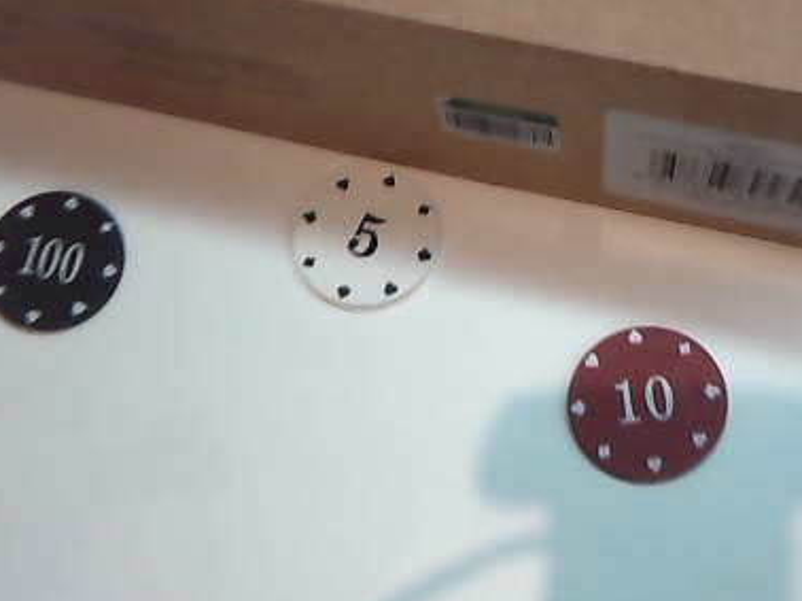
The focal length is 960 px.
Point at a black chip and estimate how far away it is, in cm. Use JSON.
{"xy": [54, 262], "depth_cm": 25.5}
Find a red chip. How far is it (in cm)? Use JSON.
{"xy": [646, 402], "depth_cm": 23.6}
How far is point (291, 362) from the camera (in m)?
0.246
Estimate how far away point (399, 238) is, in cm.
24.9
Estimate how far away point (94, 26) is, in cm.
22.3
